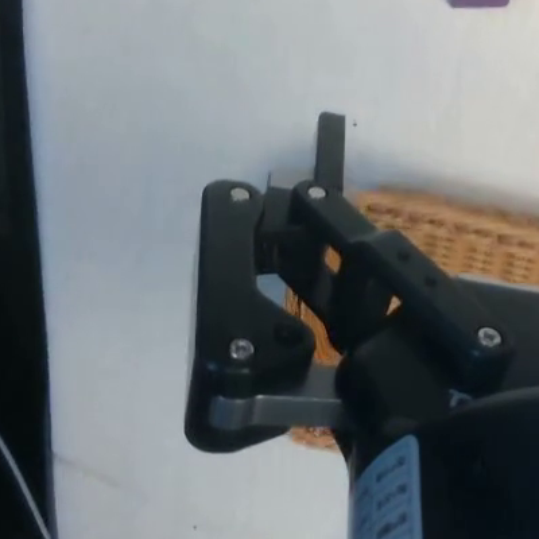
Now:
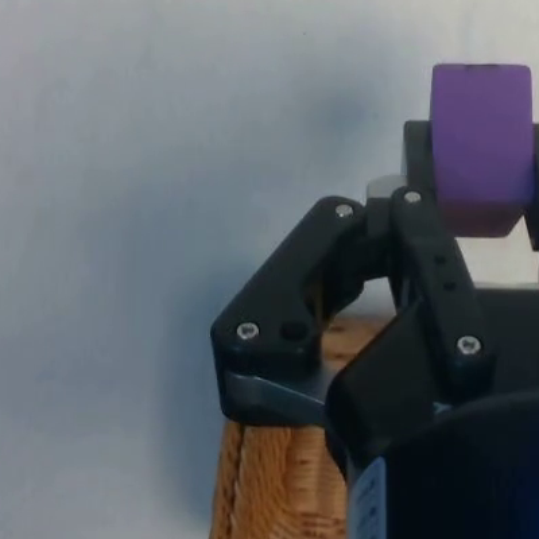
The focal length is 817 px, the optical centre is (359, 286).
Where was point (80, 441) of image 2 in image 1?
[157, 296]
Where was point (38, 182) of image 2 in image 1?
[139, 67]
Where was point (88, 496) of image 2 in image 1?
[161, 345]
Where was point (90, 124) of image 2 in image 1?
[186, 17]
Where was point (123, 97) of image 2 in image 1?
out of view
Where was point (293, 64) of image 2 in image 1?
out of view
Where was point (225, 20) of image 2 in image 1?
out of view
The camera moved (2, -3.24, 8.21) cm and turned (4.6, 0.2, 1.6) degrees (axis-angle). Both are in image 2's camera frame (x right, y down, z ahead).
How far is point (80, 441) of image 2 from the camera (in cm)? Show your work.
In image 1: (157, 296)
Lens distortion: small
Without the rotation = (157, 296) rotated by (-4.6, -0.2, -1.6) degrees = (154, 368)
Shift in x = 154 - 80 = 74 px
Pixels from centre = 154 - 359 = -205 px
Depth = (focal length · move right - pixels from centre · move ahead) / shift = (817 · 2 - (-205) · 8.21) / 74 = (1634 - (-1683.05)) / 74 = 3317.05 / 74 = 44.8 cm
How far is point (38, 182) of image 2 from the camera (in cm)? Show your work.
In image 1: (139, 67)
Lens distortion: small
Without the rotation = (139, 67) rotated by (-4.6, -0.2, -1.6) degrees = (135, 142)
Shift in x = 135 - 38 = 97 px
Pixels from centre = 135 - 359 = -224 px
Depth = (focal length · move right - pixels from centre · move ahead) / shift = (817 · 2 - (-224) · 8.21) / 97 = (1634 - (-1839.04)) / 97 = 3473.04 / 97 = 35.8 cm
